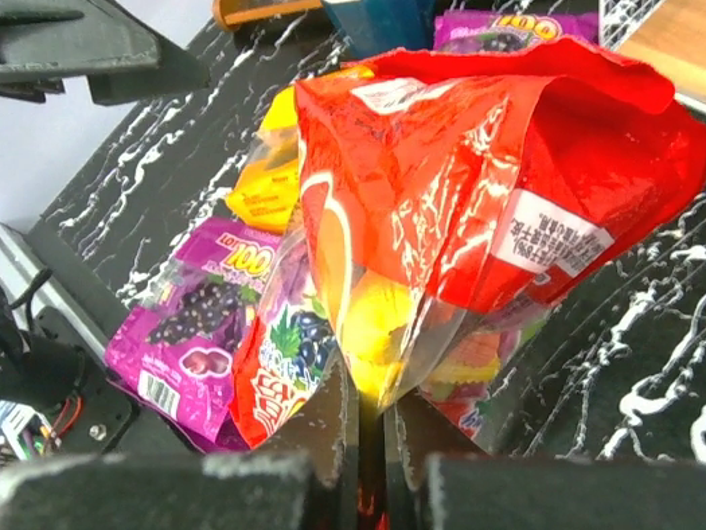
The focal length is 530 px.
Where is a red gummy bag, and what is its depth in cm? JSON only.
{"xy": [474, 180], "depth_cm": 9.4}
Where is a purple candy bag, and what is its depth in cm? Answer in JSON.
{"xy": [464, 31], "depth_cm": 39.5}
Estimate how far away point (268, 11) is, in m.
0.602
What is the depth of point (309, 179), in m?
0.136
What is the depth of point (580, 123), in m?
0.100
